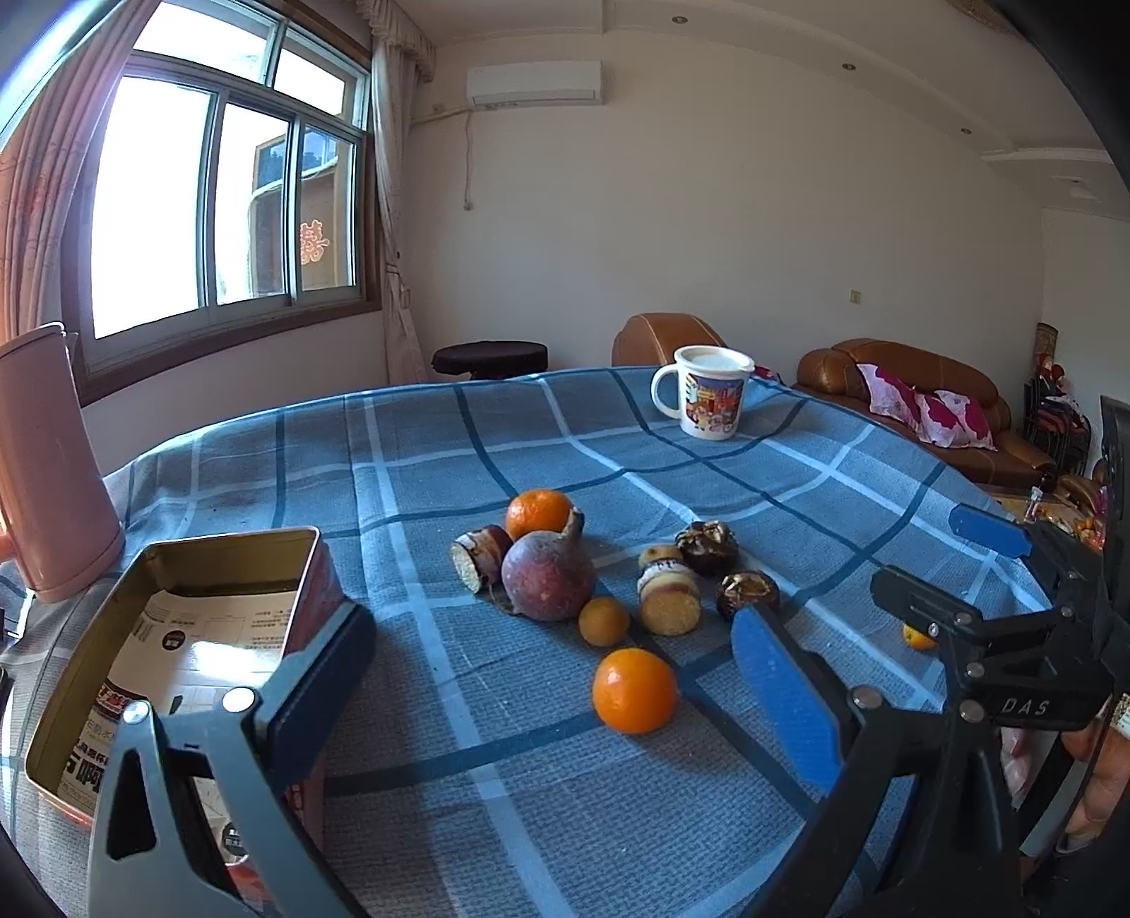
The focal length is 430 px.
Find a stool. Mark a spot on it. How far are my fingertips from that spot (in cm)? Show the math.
Where the fingertips would meet: at (551, 596), depth ≈ 13.1 cm
Stool: at (480, 358), depth ≈ 202.9 cm
Ahead = object depth − fingertip depth = 202.9 − 13.1 = 189.8 cm
Right of the fingertips ≈ -35.0 cm
Down from the fingertips ≈ -64.5 cm
Straight-line distance = √(ahead² + right² + down²) = √(189.8² + (-35.0)² + (-64.5)²) = 203.5 cm
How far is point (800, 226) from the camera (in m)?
2.01
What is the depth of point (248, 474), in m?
0.35
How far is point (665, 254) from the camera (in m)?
2.21
